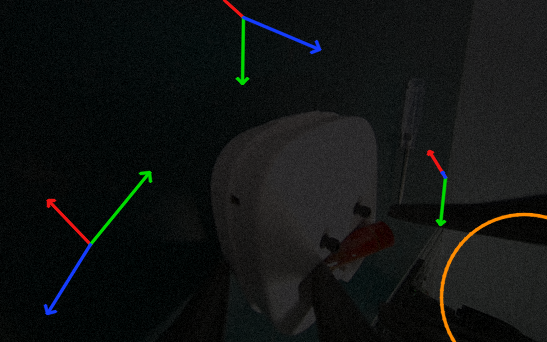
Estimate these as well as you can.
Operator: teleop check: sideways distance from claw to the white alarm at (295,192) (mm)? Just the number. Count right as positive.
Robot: 10
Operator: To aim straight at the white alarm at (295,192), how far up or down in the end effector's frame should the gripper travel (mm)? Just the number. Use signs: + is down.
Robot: -45
